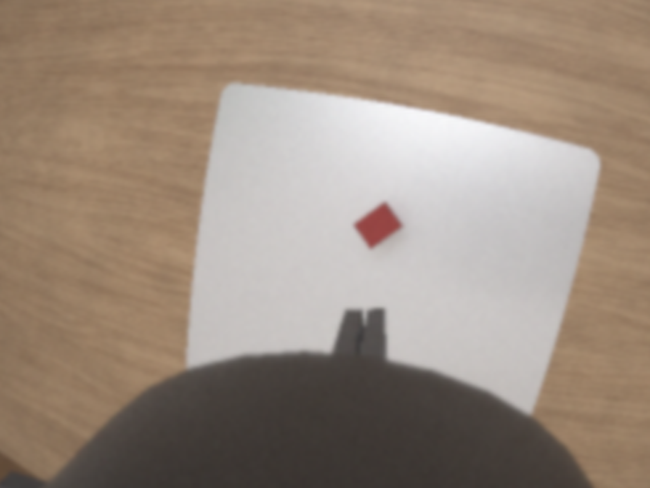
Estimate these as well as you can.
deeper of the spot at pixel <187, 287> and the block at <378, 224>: the spot at pixel <187, 287>
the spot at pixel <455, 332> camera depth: 42.2 centimetres
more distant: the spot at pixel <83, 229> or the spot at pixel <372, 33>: the spot at pixel <83, 229>
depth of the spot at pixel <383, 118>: 41.8 centimetres
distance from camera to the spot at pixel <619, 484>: 38.7 centimetres
